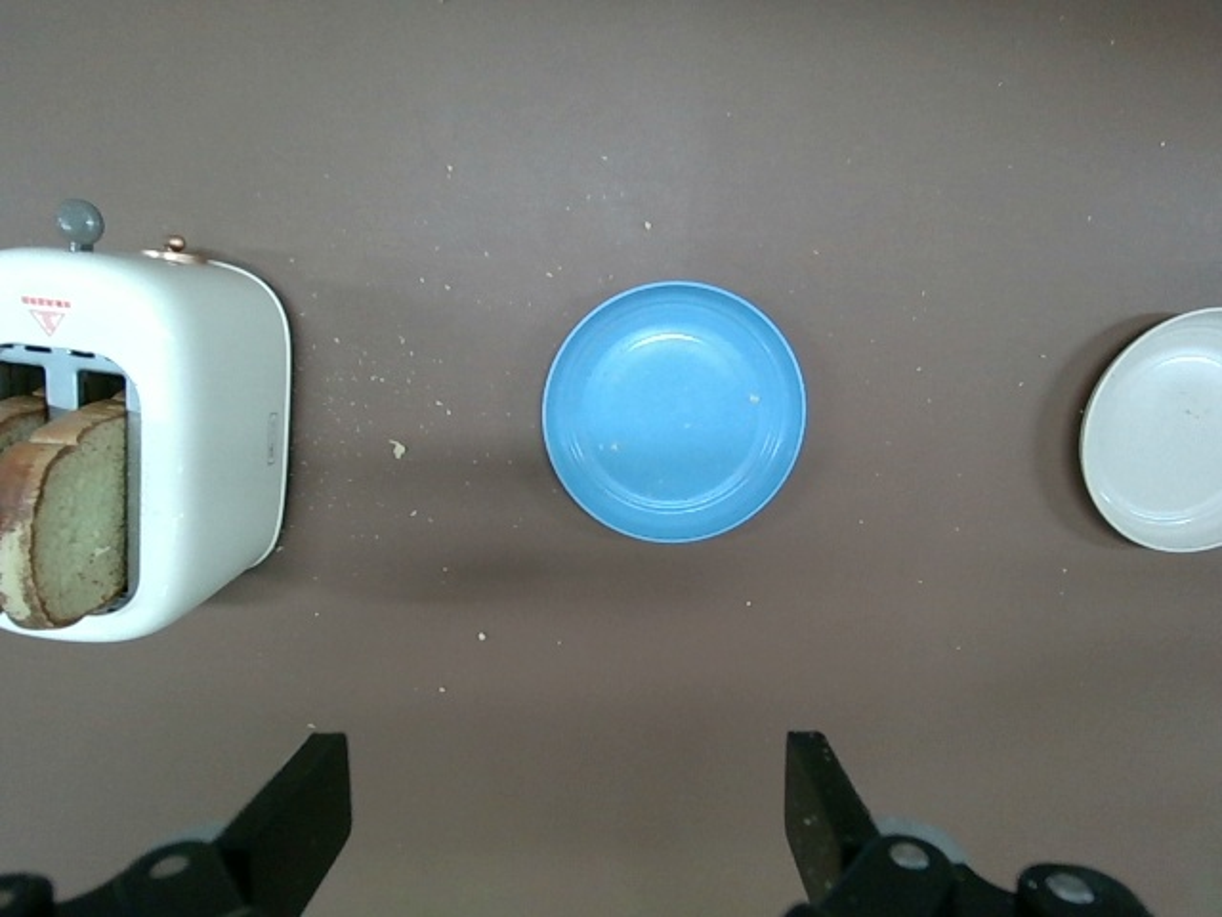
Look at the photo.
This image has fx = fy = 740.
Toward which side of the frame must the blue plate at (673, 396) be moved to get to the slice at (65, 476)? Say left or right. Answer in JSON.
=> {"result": "left"}
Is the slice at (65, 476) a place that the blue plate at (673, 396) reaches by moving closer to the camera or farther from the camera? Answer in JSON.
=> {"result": "closer"}
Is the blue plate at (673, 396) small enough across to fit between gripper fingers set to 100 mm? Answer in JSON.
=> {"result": false}
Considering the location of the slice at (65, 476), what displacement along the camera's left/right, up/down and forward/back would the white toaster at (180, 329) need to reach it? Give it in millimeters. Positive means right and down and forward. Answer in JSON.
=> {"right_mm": -30, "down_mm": 80, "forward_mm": -44}
